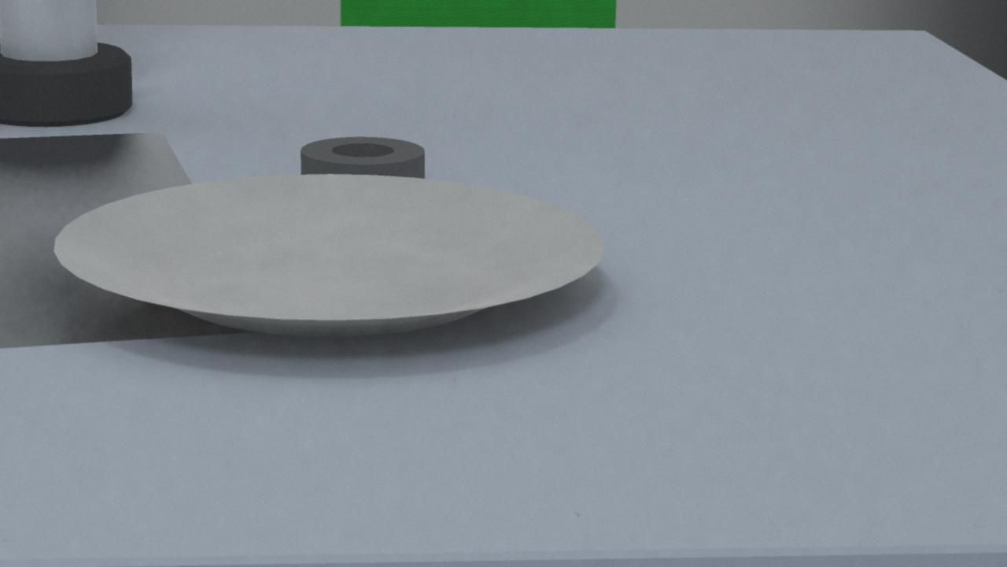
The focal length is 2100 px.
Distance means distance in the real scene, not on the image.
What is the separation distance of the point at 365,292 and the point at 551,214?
11.0 cm

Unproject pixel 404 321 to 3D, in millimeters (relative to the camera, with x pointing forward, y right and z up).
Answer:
(820, -39, -15)

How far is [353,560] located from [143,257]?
311 millimetres

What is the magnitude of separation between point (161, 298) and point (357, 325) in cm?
8.7

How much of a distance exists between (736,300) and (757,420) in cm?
14.9

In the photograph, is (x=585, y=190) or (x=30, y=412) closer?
(x=30, y=412)

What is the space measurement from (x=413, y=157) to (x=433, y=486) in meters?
0.395

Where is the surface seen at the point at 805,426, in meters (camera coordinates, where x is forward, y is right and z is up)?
(0.752, 0.108, -0.051)

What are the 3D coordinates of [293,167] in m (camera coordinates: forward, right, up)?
(1.117, -0.112, 0.062)

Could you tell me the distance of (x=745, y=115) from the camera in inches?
50.11

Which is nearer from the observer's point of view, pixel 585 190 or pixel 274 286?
pixel 274 286

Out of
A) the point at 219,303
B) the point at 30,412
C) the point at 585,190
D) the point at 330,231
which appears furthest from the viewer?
the point at 585,190

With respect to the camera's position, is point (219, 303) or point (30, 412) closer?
point (30, 412)

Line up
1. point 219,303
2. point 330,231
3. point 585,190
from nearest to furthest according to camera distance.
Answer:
point 219,303
point 330,231
point 585,190

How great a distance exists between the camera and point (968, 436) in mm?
746

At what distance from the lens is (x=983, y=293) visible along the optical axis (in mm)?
918

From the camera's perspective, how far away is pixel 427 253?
3.097 ft

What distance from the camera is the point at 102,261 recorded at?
0.882 meters

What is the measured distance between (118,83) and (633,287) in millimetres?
428

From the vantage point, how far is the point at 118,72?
1214 mm

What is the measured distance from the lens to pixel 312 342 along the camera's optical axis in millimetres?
831

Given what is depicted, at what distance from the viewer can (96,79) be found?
120.1 centimetres

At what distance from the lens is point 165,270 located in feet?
2.964
